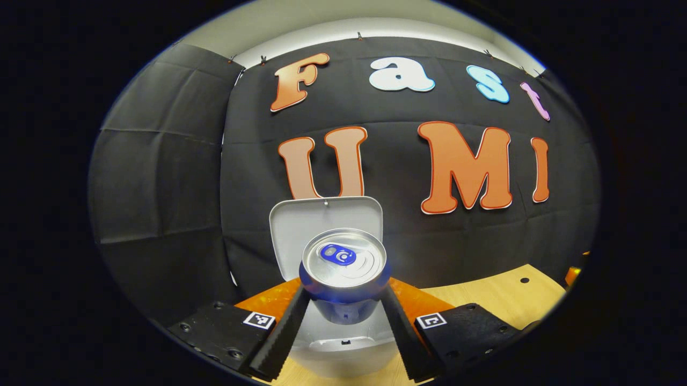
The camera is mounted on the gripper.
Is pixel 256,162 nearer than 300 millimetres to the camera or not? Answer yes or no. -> no
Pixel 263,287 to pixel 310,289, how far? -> ~791 millimetres
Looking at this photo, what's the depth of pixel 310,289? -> ~101 millimetres
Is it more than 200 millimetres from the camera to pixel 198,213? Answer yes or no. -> yes
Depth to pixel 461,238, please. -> ~507 millimetres
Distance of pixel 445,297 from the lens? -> ~508 millimetres
